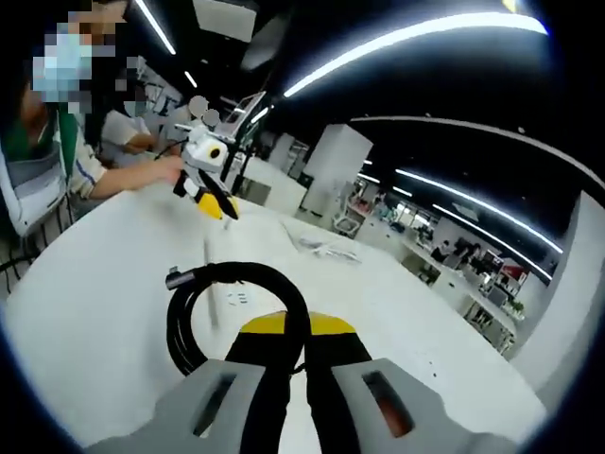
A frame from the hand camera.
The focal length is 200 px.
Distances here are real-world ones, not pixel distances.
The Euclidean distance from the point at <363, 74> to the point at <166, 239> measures 334 cm.
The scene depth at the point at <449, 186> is 361 cm.
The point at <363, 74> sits 231 cm from the camera.
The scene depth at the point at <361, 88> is 272 cm.
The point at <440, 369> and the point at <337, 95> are 435 cm apart.
